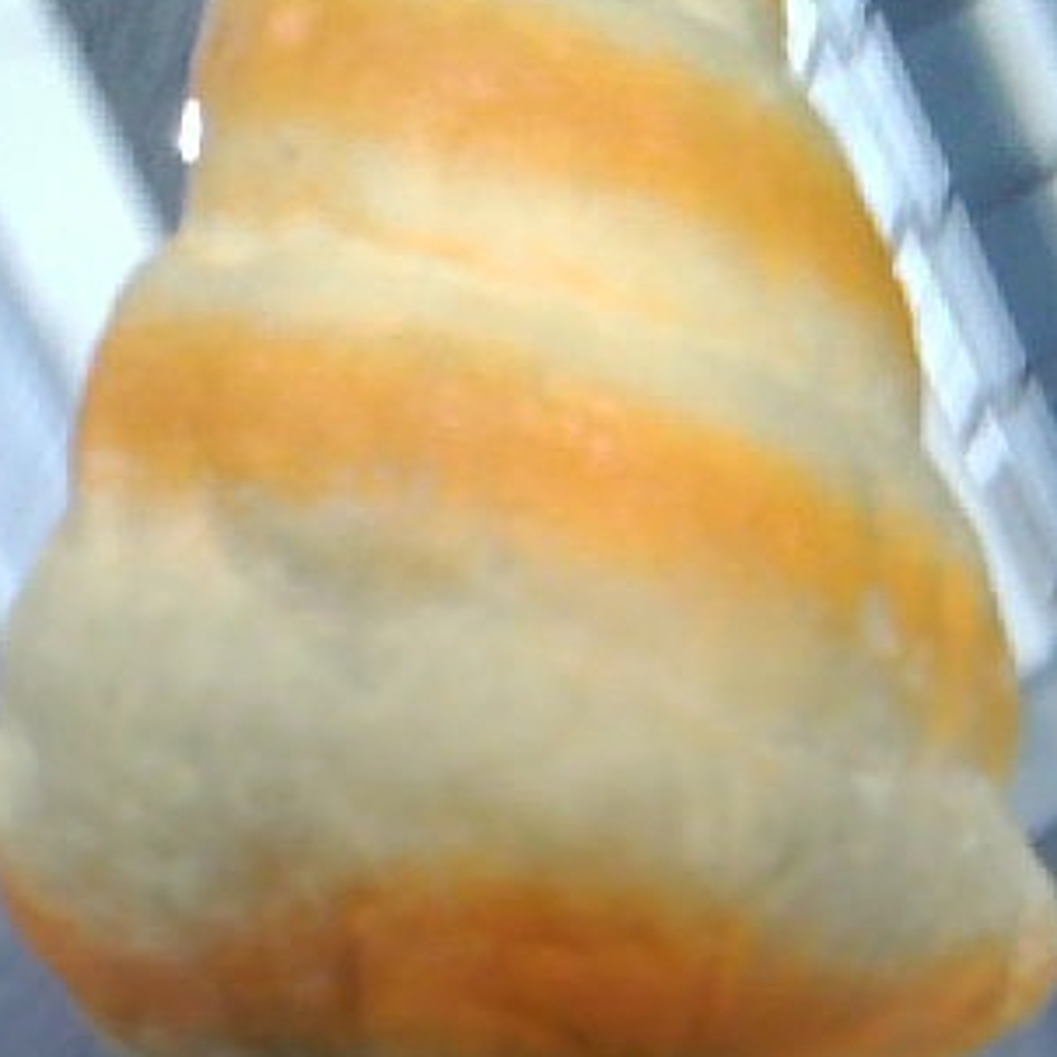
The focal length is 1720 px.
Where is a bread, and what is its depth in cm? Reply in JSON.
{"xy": [502, 740], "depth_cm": 10.1}
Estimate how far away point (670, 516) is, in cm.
10.6
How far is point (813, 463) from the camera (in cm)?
11.2
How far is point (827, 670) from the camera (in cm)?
11.2
